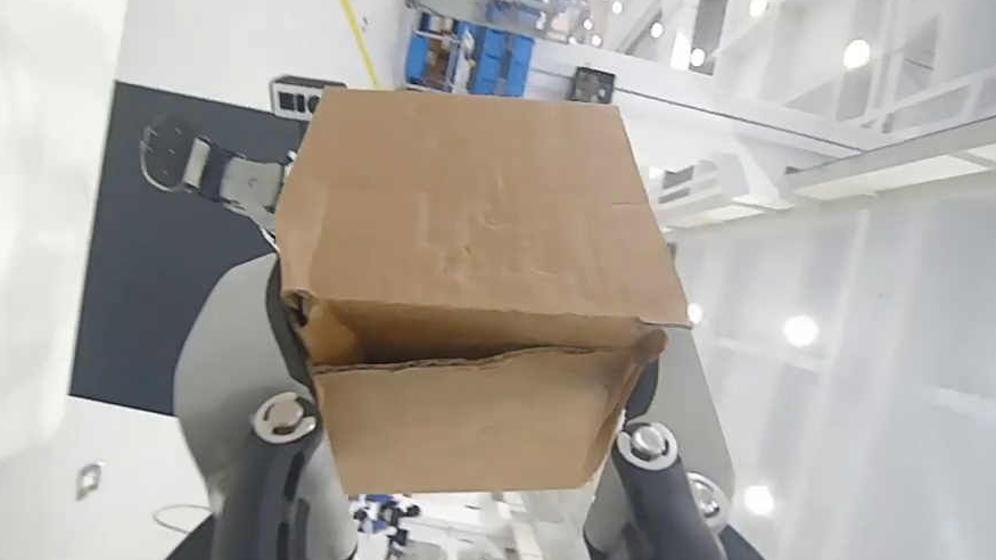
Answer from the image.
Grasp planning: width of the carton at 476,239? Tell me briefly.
I'd say 7.3 cm.
